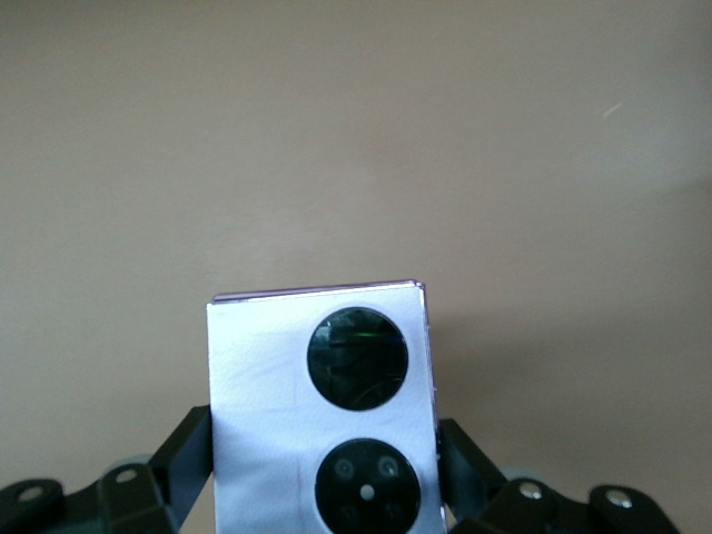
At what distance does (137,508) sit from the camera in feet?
0.32

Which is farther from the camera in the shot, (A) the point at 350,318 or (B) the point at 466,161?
(B) the point at 466,161

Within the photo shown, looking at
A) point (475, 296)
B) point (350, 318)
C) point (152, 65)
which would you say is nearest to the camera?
point (350, 318)

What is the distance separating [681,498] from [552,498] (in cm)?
30.4

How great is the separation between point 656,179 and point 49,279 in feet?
1.59

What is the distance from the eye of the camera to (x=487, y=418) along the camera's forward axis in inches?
12.74

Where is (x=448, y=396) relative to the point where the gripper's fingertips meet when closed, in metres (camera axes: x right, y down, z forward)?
(0.079, 0.037, 0.162)

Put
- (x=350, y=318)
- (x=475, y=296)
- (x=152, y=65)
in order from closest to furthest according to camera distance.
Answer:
(x=350, y=318) < (x=475, y=296) < (x=152, y=65)

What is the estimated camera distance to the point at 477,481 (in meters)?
0.11

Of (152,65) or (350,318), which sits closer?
(350,318)

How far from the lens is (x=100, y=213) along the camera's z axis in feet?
1.13

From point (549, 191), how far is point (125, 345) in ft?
1.16

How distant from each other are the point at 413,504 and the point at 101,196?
1.102 feet

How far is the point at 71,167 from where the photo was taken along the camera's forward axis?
1.142 ft

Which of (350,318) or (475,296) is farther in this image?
(475,296)

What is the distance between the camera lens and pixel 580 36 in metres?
0.34

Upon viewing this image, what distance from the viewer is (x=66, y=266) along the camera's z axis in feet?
1.13

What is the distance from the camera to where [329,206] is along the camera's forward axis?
338 millimetres

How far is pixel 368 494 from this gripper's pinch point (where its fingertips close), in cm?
3.3

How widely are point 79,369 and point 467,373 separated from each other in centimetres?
30.4

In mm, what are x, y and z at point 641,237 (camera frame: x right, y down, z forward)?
(217, -24, 327)

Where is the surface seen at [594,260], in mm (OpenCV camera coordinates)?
(180, -6, 327)

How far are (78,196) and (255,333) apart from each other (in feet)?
0.95

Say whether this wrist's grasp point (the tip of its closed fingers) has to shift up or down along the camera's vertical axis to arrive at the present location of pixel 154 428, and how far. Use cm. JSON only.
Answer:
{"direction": "down", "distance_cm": 6.5}

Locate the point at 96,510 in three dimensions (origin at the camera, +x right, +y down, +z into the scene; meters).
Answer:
(-0.064, 0.058, 0.103)

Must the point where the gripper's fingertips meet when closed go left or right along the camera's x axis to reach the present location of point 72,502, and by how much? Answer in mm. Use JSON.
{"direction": "left", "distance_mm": 60}

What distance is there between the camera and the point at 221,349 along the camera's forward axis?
14.7cm
